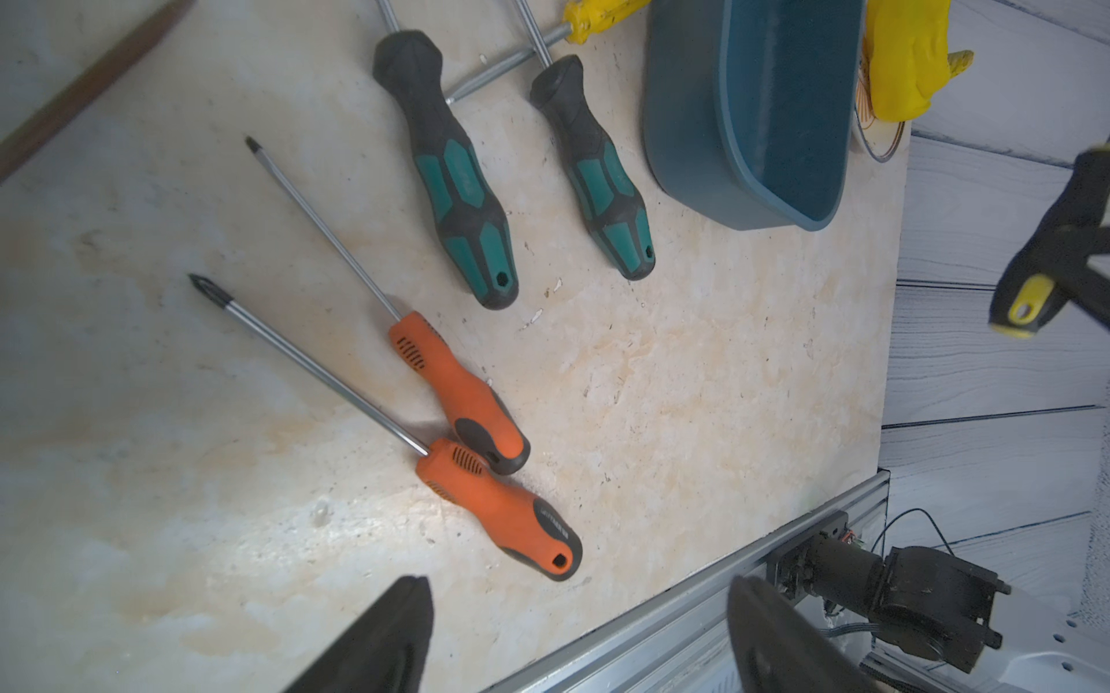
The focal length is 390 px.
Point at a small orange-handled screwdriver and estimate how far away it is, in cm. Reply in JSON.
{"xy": [529, 532], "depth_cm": 18.5}
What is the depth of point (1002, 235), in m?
0.544
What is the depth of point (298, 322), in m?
0.147
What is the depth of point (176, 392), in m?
0.128
